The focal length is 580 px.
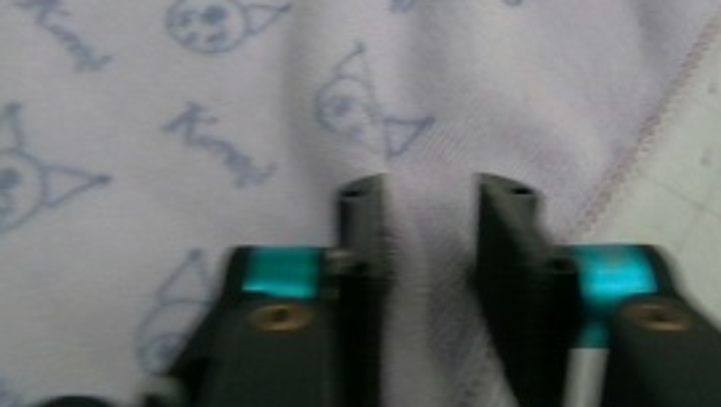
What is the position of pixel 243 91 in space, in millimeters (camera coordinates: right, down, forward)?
(-27, -26, 137)

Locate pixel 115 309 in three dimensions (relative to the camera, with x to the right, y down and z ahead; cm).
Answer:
(-4.3, 1.9, 10.2)

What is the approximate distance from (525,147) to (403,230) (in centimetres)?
2.9

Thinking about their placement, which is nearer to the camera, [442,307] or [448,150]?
[442,307]

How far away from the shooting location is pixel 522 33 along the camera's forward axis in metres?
0.133

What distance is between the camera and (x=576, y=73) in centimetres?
12.0

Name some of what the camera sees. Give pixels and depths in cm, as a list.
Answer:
- pink-stitched hem (687,73): 13.0 cm

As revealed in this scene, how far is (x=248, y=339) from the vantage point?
0.068 meters

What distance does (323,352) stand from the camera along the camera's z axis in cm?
6.5

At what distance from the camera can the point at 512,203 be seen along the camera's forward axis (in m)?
0.089

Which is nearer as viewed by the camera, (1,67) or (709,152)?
(709,152)

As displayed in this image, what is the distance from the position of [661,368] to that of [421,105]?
7.9 cm

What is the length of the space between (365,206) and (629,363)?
0.044m

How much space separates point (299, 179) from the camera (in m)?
0.121

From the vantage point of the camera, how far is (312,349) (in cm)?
6.5

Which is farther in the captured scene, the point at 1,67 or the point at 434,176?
the point at 1,67

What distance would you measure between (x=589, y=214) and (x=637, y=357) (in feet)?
0.123

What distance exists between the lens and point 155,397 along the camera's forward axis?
0.205 feet
